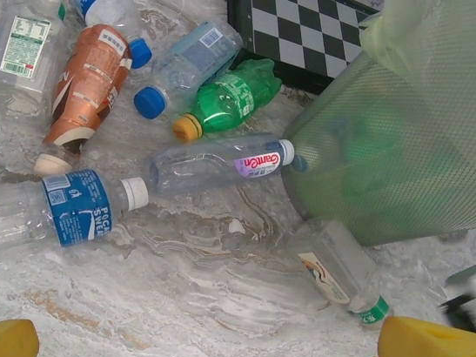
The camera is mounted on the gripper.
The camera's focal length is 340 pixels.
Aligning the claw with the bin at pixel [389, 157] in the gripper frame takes 182 mm to the right and 26 mm down.
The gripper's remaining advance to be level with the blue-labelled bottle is 178 mm.
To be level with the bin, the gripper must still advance 259 mm.
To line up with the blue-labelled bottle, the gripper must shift left.
